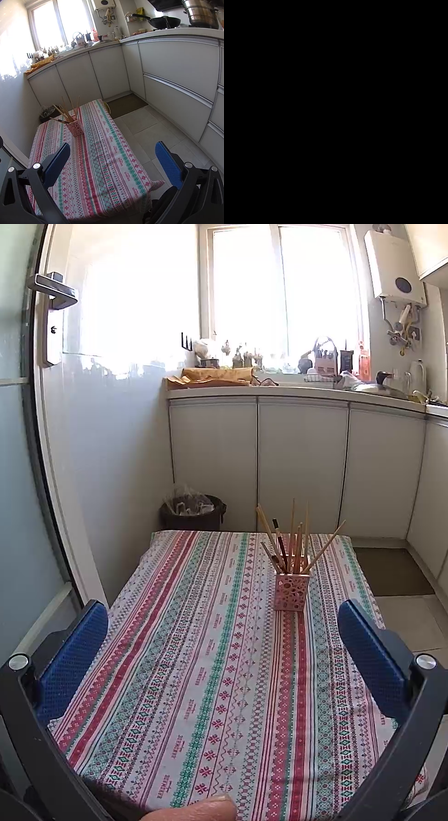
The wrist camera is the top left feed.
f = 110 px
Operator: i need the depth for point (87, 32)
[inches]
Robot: 54.2 in
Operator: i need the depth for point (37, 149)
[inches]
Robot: 21.5 in
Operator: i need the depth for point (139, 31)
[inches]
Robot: 47.8 in
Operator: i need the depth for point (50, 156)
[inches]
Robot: 3.2 in
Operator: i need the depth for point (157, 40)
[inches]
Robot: 22.2 in
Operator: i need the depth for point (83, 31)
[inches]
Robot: 54.1 in
